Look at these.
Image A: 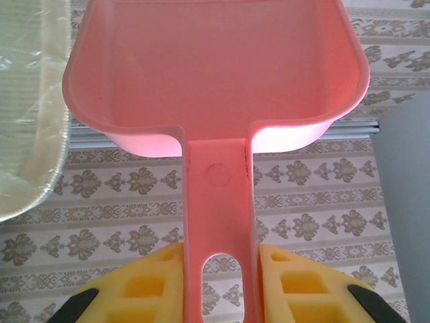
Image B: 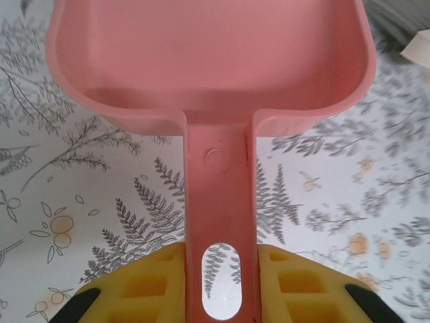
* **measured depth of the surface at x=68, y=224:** 6.5 in
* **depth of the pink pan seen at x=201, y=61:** 5.2 in
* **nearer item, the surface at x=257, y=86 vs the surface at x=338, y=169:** the surface at x=257, y=86
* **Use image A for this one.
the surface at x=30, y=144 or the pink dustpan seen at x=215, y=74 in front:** the pink dustpan seen at x=215, y=74
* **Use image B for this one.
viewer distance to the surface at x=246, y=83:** 5.2 in
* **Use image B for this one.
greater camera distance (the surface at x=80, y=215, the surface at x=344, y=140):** the surface at x=344, y=140
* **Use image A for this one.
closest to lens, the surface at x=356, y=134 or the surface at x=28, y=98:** the surface at x=28, y=98
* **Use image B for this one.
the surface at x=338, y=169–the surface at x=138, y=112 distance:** 7.6 in
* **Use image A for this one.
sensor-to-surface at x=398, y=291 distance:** 25.6 in
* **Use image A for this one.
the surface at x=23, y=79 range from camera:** 7.8 in
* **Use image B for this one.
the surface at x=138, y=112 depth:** 3.3 in
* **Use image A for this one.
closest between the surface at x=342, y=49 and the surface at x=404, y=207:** the surface at x=342, y=49
